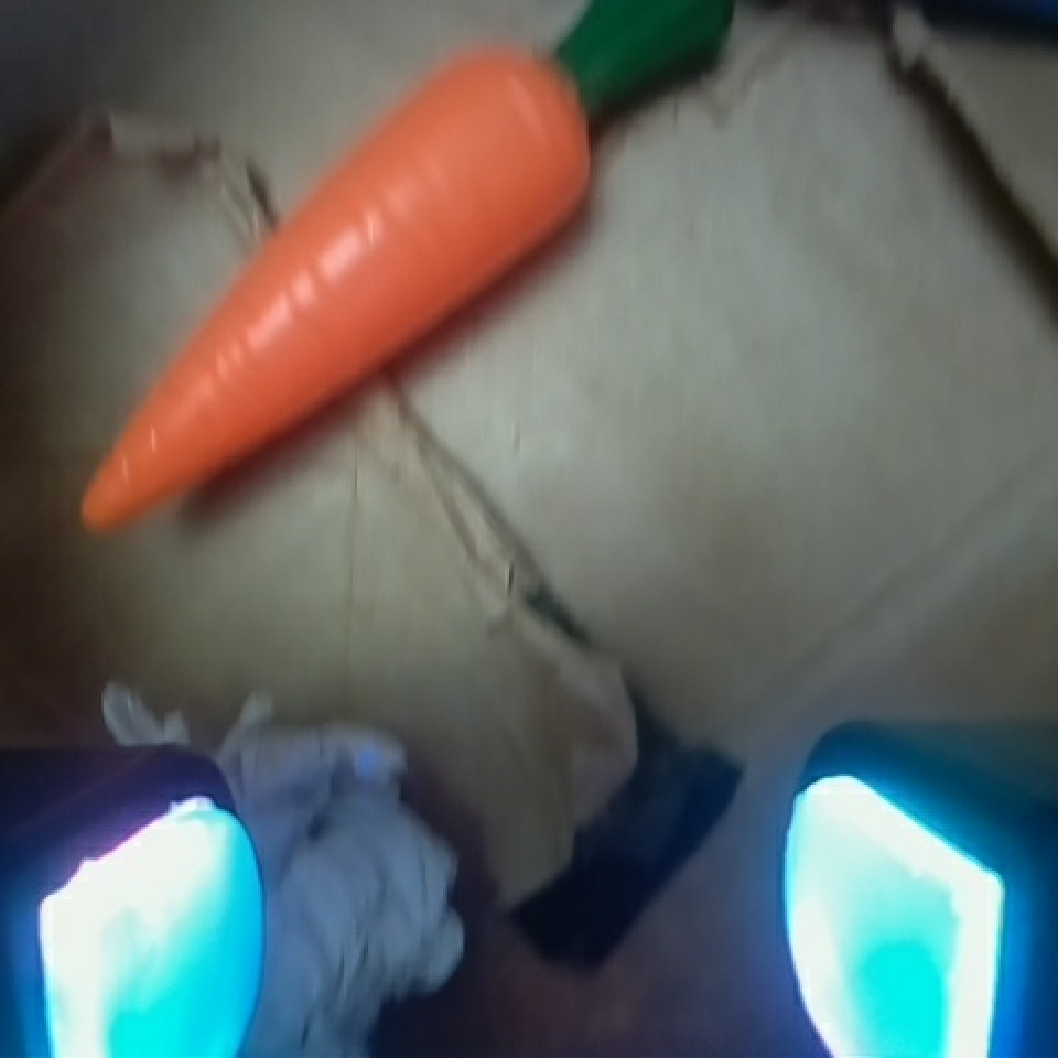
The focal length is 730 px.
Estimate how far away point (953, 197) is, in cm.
12.1
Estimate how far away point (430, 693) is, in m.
0.128
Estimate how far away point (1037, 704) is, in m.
0.120
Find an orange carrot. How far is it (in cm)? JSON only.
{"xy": [477, 166], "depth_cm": 10.2}
